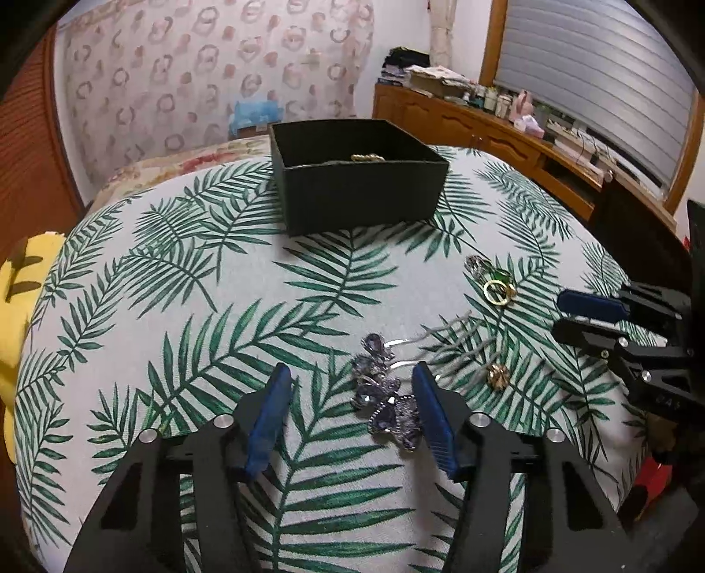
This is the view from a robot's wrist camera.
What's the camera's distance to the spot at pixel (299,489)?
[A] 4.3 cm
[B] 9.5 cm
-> B
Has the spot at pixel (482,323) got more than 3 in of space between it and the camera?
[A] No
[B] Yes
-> B
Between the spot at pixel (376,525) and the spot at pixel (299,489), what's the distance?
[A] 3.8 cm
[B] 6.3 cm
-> A
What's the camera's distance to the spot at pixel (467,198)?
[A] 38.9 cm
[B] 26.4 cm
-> B
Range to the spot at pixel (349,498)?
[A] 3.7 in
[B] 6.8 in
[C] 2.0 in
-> A
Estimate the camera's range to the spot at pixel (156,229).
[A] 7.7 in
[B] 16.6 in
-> A
